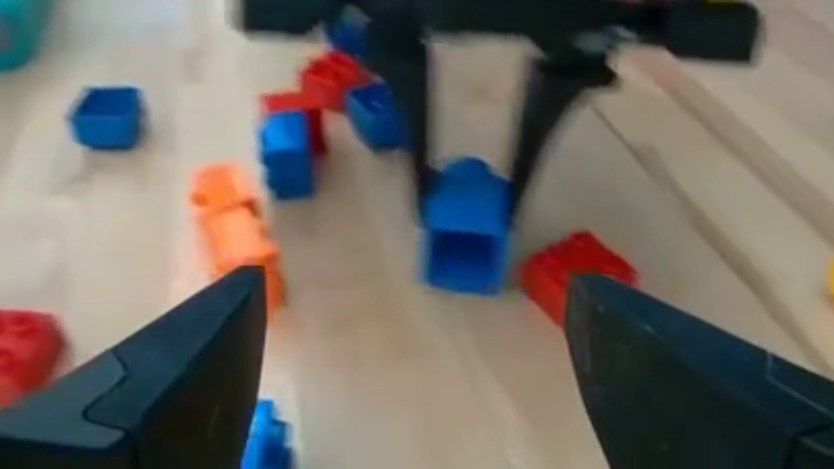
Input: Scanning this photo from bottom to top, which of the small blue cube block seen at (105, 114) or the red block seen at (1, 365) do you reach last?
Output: The small blue cube block
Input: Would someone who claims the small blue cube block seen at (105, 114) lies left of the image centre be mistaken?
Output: No
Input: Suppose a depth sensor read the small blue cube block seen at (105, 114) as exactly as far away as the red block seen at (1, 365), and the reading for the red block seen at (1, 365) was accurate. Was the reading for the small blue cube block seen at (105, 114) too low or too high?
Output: Too low
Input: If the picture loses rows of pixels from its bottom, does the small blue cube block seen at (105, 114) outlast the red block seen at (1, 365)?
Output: Yes
